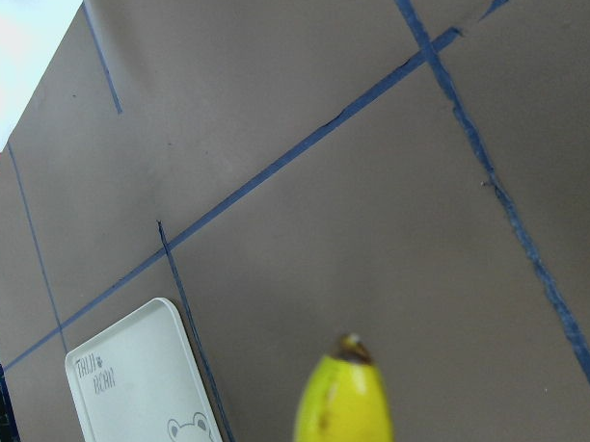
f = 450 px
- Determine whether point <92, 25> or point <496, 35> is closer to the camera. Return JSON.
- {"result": "point <496, 35>"}
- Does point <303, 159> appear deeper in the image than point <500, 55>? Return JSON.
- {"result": true}
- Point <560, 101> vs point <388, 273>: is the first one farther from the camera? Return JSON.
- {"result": false}
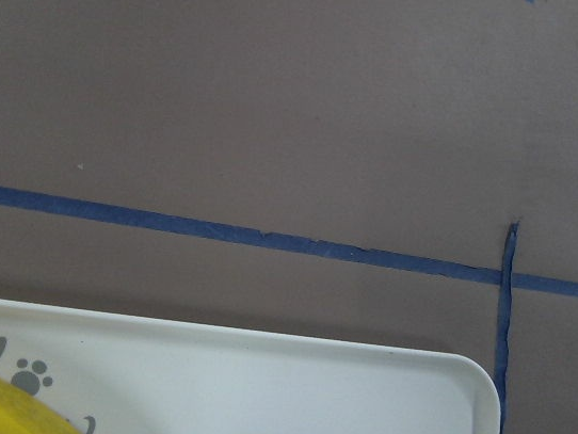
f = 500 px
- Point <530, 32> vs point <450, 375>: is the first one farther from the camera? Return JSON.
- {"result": true}
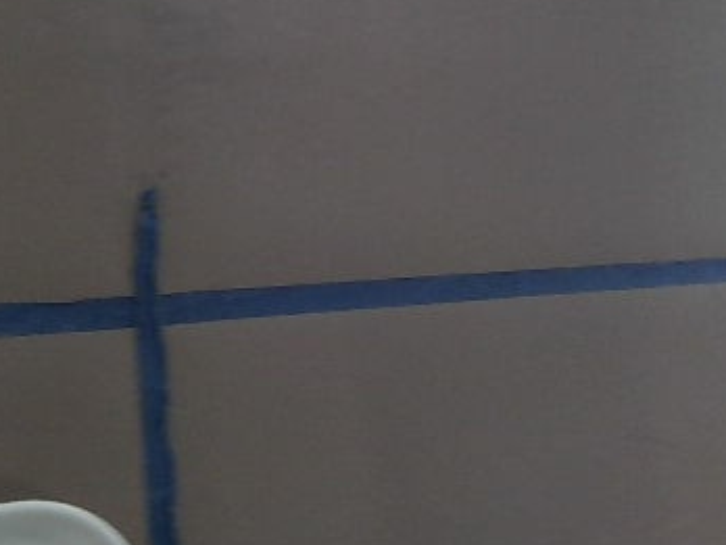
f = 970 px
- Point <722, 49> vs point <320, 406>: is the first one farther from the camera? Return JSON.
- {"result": true}
